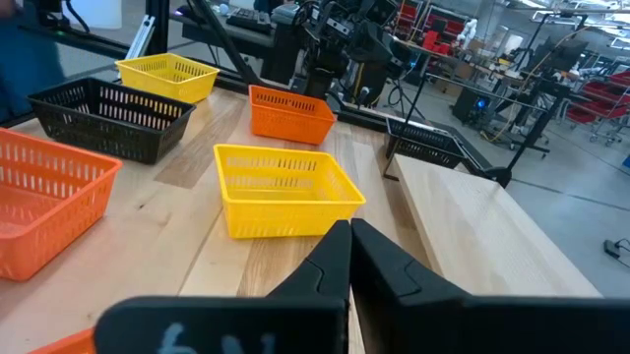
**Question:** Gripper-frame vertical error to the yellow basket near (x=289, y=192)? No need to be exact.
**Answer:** 116 mm down

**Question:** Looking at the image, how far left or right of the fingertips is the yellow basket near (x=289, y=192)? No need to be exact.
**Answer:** 52 mm to the left

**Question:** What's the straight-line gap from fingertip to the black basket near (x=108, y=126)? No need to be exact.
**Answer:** Around 390 mm

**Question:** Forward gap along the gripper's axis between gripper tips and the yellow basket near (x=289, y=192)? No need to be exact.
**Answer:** Around 304 mm

